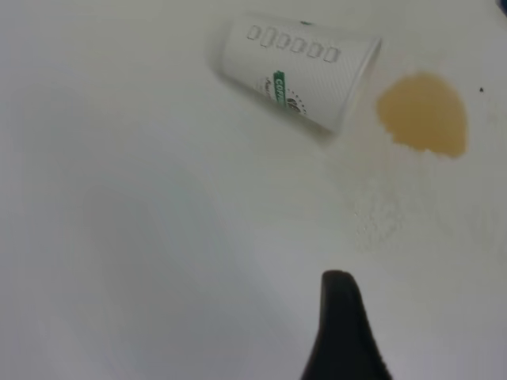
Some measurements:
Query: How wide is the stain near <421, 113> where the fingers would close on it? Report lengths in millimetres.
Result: I'd say 90mm.
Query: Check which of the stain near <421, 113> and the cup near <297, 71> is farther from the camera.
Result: The stain is deeper.
